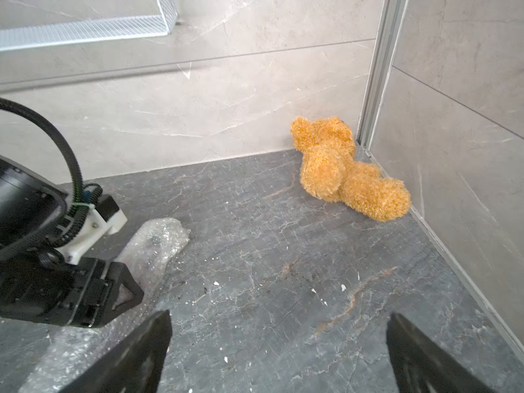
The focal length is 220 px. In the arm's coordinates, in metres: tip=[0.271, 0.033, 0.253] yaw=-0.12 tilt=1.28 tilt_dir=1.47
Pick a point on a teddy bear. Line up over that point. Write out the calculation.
Teddy bear: at (337, 179)
Where the gripper would land: below the image
Error right in the image ≈ 0.074 m
Error up in the image ≈ 0.217 m
Image right, in the arm's axes = (cos(yaw), sin(yaw)) = (cos(-0.12), sin(-0.12)) = (0.993, -0.120)
Image up, in the arm's axes = (-sin(yaw), cos(yaw)) = (0.120, 0.993)
Move = error right · image right + error up · image up = 0.074 · (0.993, -0.120) + 0.217 · (0.120, 0.993) = (0.100, 0.207) m
Goal = tip + move = (0.271, 0.033) + (0.100, 0.207) = (0.371, 0.240) m
Length of the move = √(0.100² + 0.207²) = 0.230 m
Lined up before the move (within 0.02 m)? 0.230 ≥ 0.02, so no
